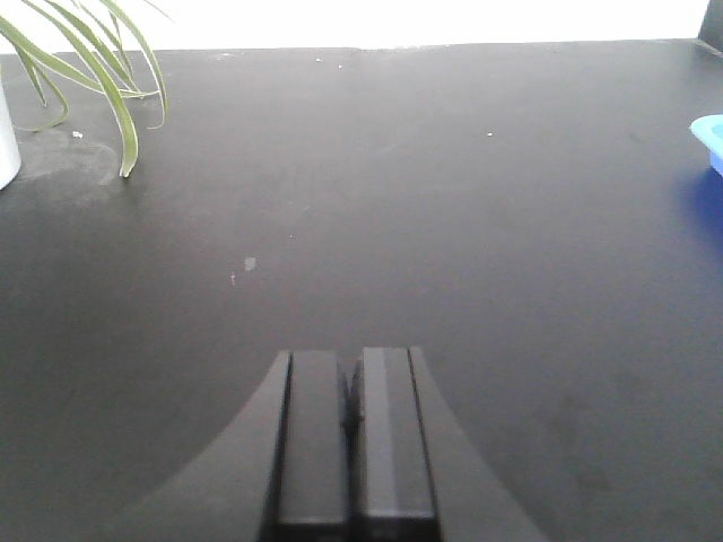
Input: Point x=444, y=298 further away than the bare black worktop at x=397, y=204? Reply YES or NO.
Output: NO
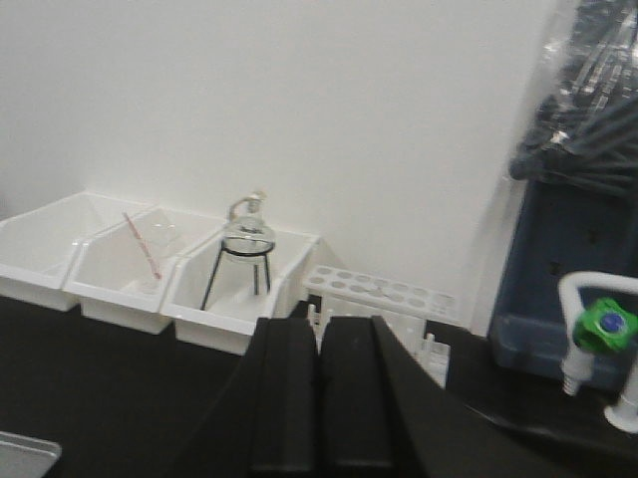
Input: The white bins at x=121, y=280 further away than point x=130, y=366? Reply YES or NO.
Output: YES
